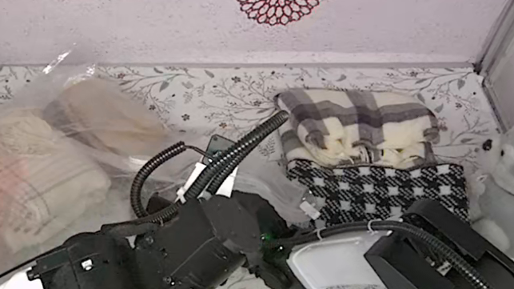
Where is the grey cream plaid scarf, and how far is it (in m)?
(376, 128), 1.059 m
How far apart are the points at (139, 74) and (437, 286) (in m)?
0.810
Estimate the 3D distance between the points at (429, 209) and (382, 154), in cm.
48.1
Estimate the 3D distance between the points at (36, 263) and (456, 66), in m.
1.073
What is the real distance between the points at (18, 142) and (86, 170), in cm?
12.8
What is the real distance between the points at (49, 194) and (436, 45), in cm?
86.0
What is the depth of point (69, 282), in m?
0.445
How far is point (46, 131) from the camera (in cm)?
103.5
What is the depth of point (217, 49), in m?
1.257
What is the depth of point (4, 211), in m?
0.952
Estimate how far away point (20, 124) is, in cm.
102.8
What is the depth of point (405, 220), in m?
0.591
